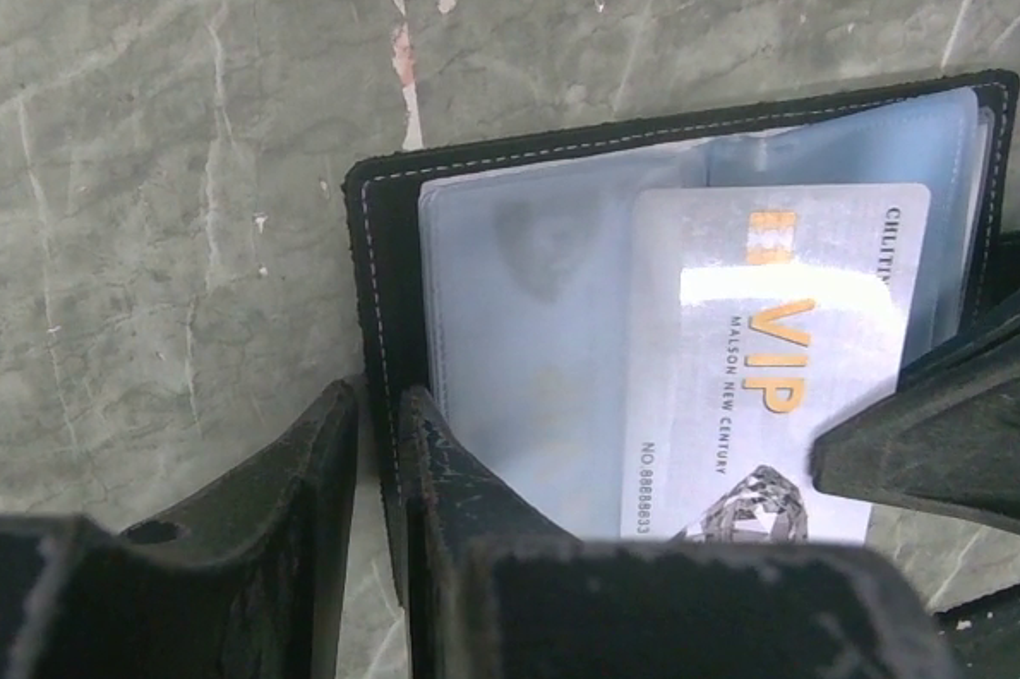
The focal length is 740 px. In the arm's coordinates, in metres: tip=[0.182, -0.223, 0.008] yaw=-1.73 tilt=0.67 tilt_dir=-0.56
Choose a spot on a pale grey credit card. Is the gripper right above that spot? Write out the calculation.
Pale grey credit card: at (775, 270)
Where the gripper would land: (375, 393)
Gap right in the image ≈ 0.078 m
Gap up in the image ≈ 0.026 m
Image right, in the arm's axes = (cos(yaw), sin(yaw)) = (cos(-1.73), sin(-1.73)) = (-0.159, -0.987)
Image up, in the arm's axes = (-sin(yaw), cos(yaw)) = (0.987, -0.159)
Move = gap right × image right + gap up × image up = 0.078 × (-0.159, -0.987) + 0.026 × (0.987, -0.159) = (0.013, -0.081) m
Goal = tip + move = (0.182, -0.223) + (0.013, -0.081) = (0.195, -0.304) m
Distance to move = √(0.013² + (-0.081)²) = 0.082 m
Lined up (within 0.02 m)? 0.082 ≥ 0.02, so no
